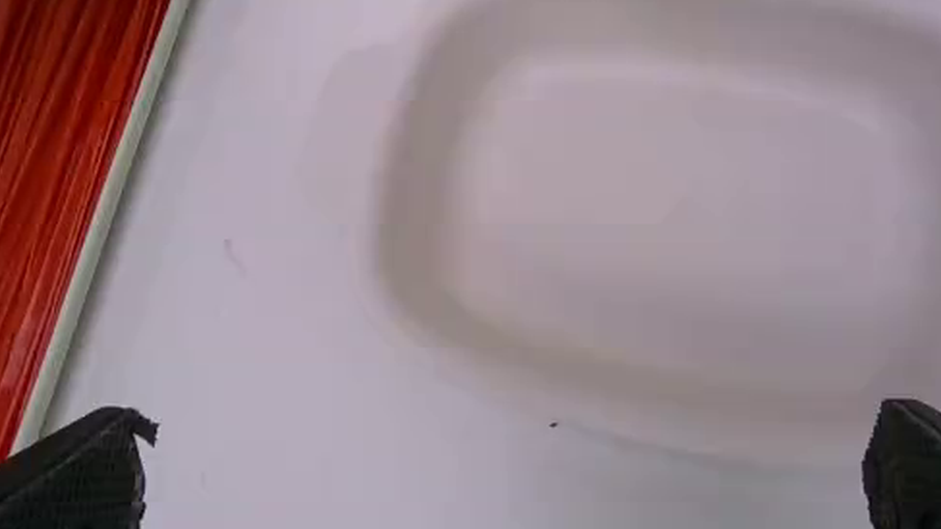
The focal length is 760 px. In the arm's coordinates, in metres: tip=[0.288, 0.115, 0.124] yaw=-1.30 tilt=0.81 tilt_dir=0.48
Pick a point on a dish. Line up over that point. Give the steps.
Dish: pixel (696, 199)
Going straight down, the gripper lands at: (613, 440)
Gap right in the picture: about 0.029 m
Gap up in the picture: about 0.077 m
Picture right, in the arm's axes = (cos(yaw), sin(yaw)) = (cos(-1.30), sin(-1.30)) = (0.267, -0.964)
Picture up, in the arm's axes = (-sin(yaw), cos(yaw)) = (0.964, 0.267)
Move = gap right * picture right + gap up * picture up = 0.029 * (0.267, -0.964) + 0.077 * (0.964, 0.267) = (0.082, -0.007) m
New position = tip + move = (0.288, 0.115) + (0.082, -0.007) = (0.370, 0.108) m
Length of the move = sqrt(0.082^2 + (-0.007)^2) = 0.082 m
Lined up before moving (within 0.02 m)? 0.082 >= 0.02, so no
